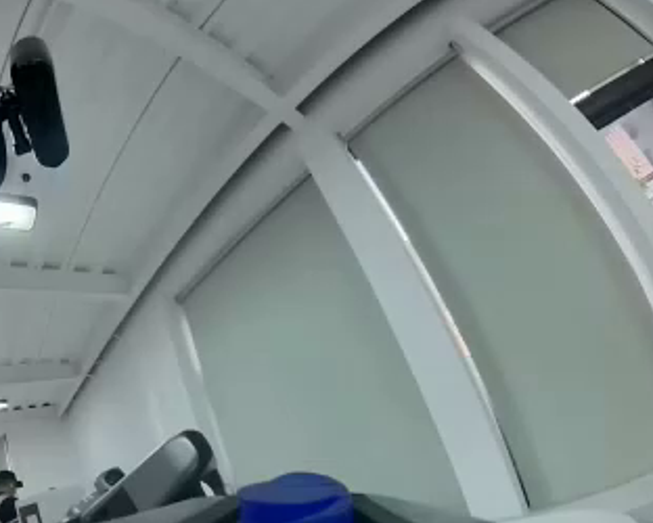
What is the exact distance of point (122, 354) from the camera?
2552 millimetres

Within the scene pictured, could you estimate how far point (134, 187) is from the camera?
70.97 inches

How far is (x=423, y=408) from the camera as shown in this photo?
1.321 meters

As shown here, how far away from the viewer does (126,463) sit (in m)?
2.309

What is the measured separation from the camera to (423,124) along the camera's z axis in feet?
5.325

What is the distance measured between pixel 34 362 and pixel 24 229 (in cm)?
238.8

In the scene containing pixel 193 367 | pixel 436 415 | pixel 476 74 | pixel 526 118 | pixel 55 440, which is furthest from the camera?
pixel 55 440

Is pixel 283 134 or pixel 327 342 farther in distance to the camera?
pixel 283 134

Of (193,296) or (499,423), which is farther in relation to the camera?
(193,296)

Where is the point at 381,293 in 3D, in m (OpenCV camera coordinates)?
(0.246, 0.139, 1.395)

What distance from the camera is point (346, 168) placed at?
5.329ft

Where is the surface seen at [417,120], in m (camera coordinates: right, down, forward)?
(0.475, -0.748, 1.644)

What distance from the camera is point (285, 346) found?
5.887ft

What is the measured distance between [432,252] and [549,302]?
0.556 m

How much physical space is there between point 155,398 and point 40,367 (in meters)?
1.767

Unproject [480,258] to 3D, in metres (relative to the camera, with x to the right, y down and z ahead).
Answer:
(0.678, -0.032, 1.361)

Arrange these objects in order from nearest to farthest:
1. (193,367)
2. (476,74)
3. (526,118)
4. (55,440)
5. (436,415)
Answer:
(436,415), (526,118), (476,74), (193,367), (55,440)

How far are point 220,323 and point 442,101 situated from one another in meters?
1.913

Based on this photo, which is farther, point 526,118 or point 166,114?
point 166,114

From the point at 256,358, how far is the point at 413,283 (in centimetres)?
111.4

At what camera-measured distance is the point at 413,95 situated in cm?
167.9

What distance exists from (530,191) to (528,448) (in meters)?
1.093

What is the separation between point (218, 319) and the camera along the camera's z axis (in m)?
2.143
